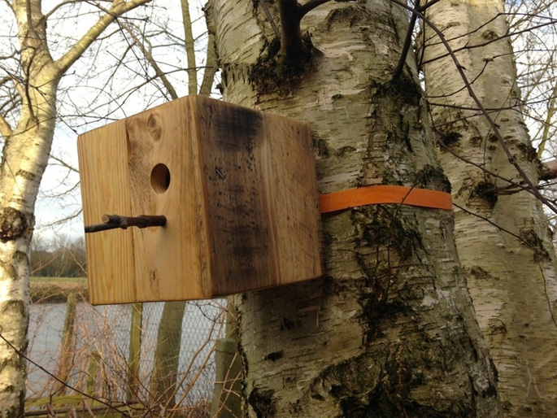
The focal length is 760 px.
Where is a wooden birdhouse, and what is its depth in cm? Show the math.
Pixel: (199, 203)
Endpoints: (84, 213), (316, 191)
Span in pixels = √((316 - 84)² + (213 - 191)²) = 233 px
Real span ≈ 25.4 cm
Distance from the camera = focal length × real span / span in pixels = 760 × 25.4 / 233 = 82.8 cm
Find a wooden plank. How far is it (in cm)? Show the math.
Pixel: (176, 203)
Endpoints: (160, 106), (173, 299)
Span in pixels = √((173 - 160)² + (299 - 106)²) = 193 px
Real span ≈ 20.4 cm
Distance from the camera = focal length × real span / span in pixels = 760 × 20.4 / 193 = 80.3 cm
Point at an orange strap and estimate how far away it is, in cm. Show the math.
Pixel: (385, 197)
Endpoints: (319, 198), (450, 197)
Span in pixels = √((450 - 319)² + (198 - 197)²) = 131 px
Real span ≈ 15.2 cm
Distance from the camera = focal length × real span / span in pixels = 760 × 15.2 / 131 = 88.2 cm
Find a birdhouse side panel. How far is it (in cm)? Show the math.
Pixel: (235, 197)
Endpoints: (224, 102), (245, 289)
Span in pixels = √((245 - 224)² + (289 - 102)²) = 188 px
Real span ≈ 19.9 cm
Distance from the camera = focal length × real span / span in pixels = 760 × 19.9 / 188 = 80.4 cm
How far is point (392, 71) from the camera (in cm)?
92.2
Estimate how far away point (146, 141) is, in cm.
84.0
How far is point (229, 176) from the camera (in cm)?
80.3
